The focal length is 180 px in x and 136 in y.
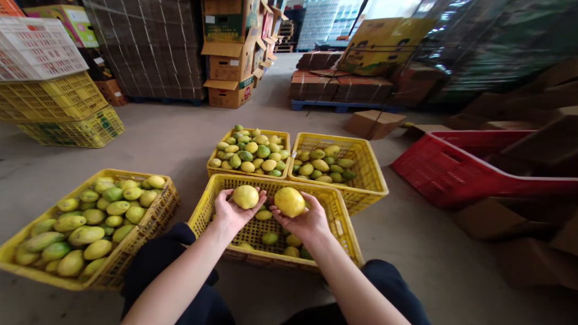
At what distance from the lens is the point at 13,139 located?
2.629ft

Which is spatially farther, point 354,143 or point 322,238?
point 354,143

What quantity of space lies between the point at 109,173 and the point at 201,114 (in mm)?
1351

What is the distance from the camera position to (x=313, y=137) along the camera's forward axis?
3.841ft

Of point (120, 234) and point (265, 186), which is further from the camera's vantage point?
point (265, 186)

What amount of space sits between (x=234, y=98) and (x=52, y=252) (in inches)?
76.66

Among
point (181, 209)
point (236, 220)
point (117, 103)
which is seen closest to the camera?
point (236, 220)

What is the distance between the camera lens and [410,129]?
82.26 inches

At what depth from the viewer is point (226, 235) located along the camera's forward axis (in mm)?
286

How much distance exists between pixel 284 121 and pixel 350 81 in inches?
31.69

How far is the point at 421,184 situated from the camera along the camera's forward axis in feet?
4.596

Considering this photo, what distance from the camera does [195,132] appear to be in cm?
135.6

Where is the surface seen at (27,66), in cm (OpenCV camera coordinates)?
(-125.8, -66.1, 49.0)

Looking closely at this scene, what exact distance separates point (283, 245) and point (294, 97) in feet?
5.868

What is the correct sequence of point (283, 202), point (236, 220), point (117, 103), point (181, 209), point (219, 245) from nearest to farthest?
point (219, 245)
point (236, 220)
point (283, 202)
point (181, 209)
point (117, 103)

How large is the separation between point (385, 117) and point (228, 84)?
1394 mm

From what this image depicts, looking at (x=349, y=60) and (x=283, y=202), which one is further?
(x=349, y=60)

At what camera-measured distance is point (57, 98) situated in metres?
0.643

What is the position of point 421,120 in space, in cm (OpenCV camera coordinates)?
(121.3, -54.8, 239.8)

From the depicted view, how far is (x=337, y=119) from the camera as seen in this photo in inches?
82.23

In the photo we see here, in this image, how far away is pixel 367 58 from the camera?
2119 millimetres

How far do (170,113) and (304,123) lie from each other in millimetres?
1393

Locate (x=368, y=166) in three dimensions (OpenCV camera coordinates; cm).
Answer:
(34.2, 3.0, 102.9)
